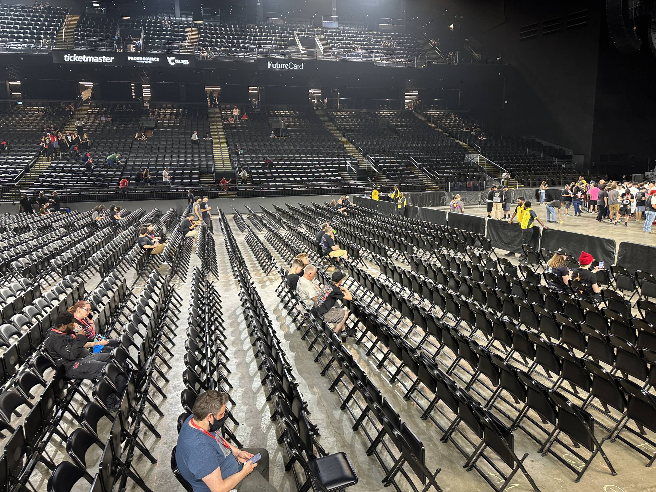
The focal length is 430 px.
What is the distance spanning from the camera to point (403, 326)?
6.85 metres

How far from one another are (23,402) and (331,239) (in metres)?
7.44

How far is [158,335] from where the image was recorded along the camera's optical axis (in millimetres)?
5871

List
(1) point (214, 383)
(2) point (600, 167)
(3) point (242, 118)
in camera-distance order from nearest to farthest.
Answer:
(1) point (214, 383), (2) point (600, 167), (3) point (242, 118)

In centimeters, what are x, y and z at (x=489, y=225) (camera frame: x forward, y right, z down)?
(1253, 472, -61)

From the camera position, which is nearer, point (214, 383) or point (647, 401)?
point (647, 401)

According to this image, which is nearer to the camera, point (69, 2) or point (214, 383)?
point (214, 383)

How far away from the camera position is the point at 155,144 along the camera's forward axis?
28203 millimetres

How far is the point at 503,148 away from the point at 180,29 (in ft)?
83.9

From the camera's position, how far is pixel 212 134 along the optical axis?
31422 millimetres

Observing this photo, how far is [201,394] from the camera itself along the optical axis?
2857mm

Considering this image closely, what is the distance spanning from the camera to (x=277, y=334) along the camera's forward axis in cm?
657

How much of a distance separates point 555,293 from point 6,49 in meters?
31.6

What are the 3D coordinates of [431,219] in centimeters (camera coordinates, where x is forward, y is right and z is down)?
(1547, 373, -97)

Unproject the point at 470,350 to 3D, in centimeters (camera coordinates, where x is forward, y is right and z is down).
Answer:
(452, 151, 110)

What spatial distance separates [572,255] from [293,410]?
9.01 m

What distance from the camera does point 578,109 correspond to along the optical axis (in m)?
28.1

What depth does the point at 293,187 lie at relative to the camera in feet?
83.1

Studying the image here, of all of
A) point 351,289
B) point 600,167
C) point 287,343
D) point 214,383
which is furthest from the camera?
point 600,167

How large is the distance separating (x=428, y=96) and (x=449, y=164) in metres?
13.2

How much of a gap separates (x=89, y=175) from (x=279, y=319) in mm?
21193

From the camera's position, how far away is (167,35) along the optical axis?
30812 millimetres

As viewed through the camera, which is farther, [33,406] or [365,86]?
[365,86]
